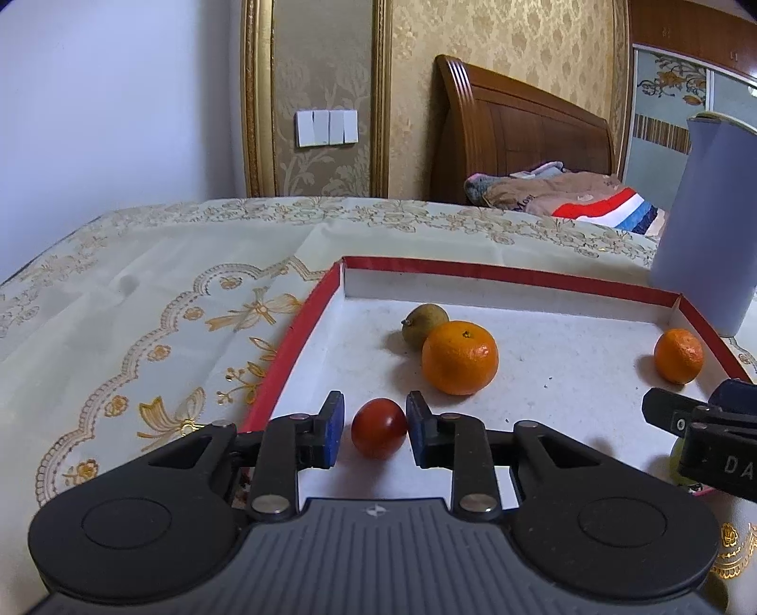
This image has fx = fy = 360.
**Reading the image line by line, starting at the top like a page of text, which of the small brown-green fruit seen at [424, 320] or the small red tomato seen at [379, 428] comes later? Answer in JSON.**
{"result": "the small red tomato"}

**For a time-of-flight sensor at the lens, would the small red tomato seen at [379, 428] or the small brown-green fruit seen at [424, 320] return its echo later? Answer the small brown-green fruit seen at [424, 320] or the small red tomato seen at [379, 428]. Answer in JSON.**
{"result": "the small brown-green fruit"}

